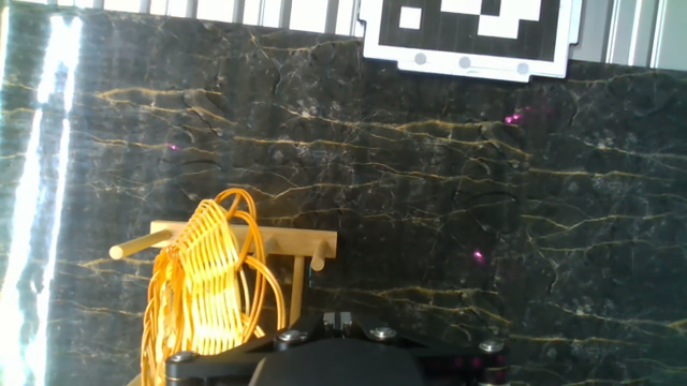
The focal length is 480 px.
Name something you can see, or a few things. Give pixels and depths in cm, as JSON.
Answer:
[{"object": "rack bar", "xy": [290, 240], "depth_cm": 40.5}, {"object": "dish", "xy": [213, 290], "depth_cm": 25.1}]

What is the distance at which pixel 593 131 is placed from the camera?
0.418 meters

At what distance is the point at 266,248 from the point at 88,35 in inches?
9.31

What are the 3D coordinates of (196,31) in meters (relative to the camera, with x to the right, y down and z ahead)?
(-0.127, -0.133, 0.414)

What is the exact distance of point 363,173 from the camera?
1.373ft

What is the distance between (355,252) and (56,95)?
0.945 feet

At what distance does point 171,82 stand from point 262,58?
8.0 cm

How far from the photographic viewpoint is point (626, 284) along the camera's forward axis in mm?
424

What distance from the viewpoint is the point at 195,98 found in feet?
1.363

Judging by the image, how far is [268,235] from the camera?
0.408 meters

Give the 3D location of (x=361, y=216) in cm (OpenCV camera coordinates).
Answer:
(1.2, 2.4, 42.0)

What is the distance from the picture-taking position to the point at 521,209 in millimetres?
420

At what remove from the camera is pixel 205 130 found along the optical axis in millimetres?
416

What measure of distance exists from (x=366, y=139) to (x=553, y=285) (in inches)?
8.11

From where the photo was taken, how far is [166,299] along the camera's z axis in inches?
10.95
